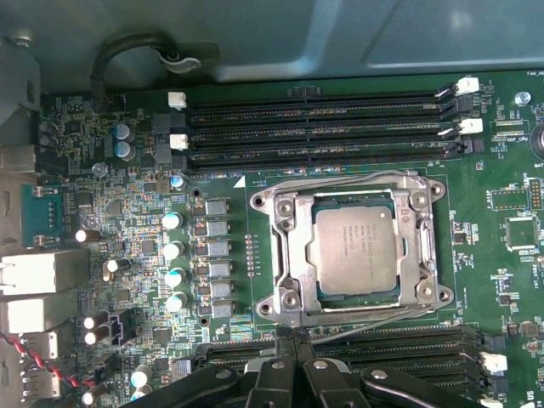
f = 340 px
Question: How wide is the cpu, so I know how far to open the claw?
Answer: ~4.4cm.

